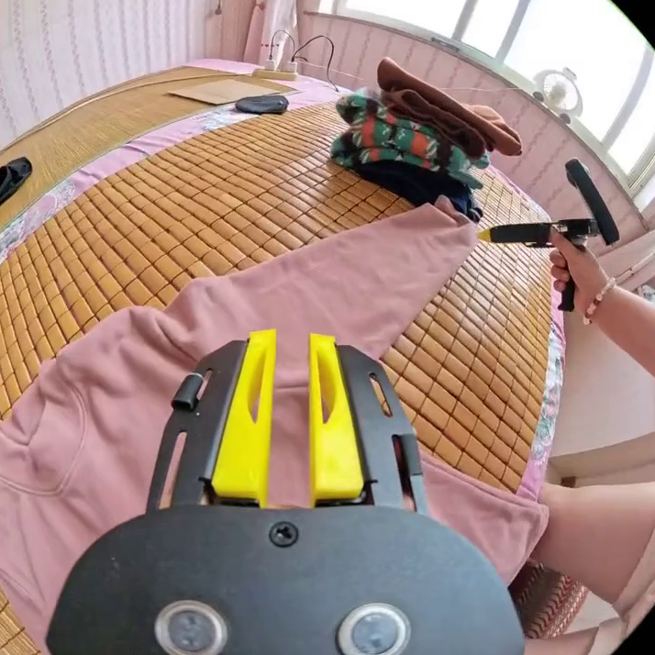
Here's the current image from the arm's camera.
the surface at (490, 404) z-depth - 12 inches
camera-to-surface at (213, 132) distance - 18 inches
the surface at (495, 322) distance from lens - 15 inches
foreground pick, the surface at (388, 263) vs the surface at (436, 364) - the surface at (436, 364)
farther from camera (the surface at (361, 162) vs the surface at (349, 560)) - the surface at (361, 162)
spatial distance the surface at (490, 404) to the surface at (495, 322) - 6 inches
